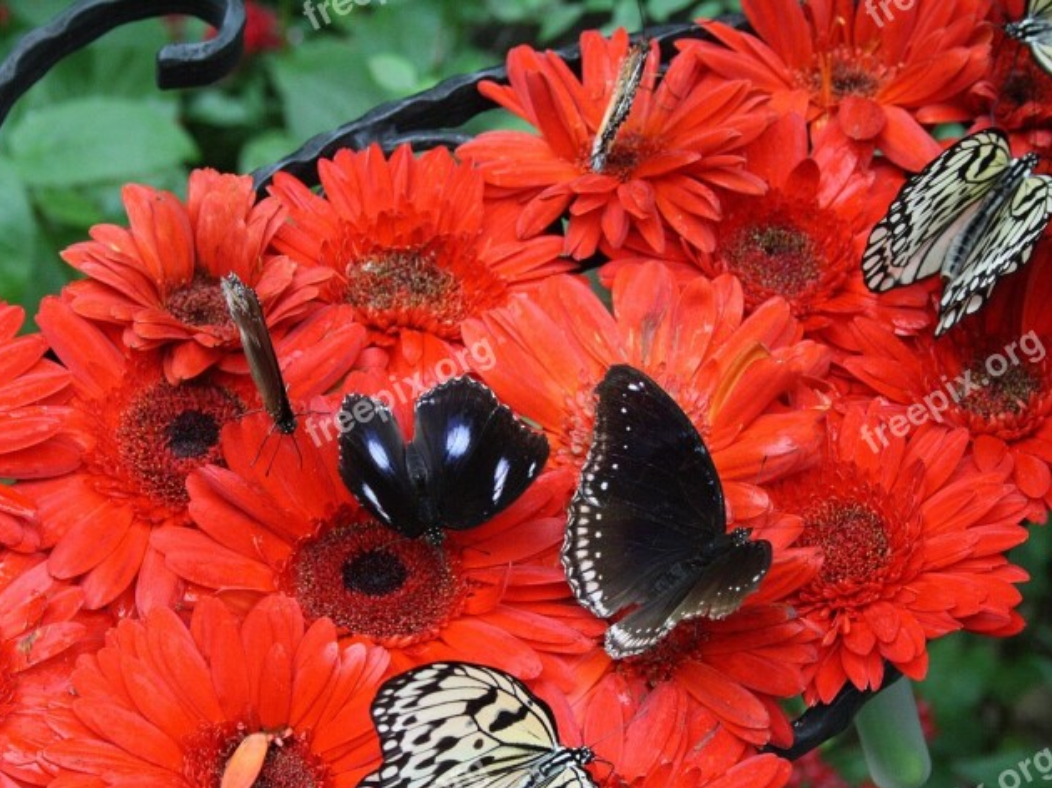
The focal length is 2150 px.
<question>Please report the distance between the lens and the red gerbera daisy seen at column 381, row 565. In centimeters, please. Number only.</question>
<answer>55.3</answer>
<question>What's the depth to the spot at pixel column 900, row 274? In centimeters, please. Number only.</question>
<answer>59.8</answer>
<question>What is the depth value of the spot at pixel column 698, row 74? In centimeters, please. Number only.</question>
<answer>65.1</answer>
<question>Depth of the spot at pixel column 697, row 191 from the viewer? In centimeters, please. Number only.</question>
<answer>60.8</answer>
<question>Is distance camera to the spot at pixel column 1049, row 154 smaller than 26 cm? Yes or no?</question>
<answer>no</answer>
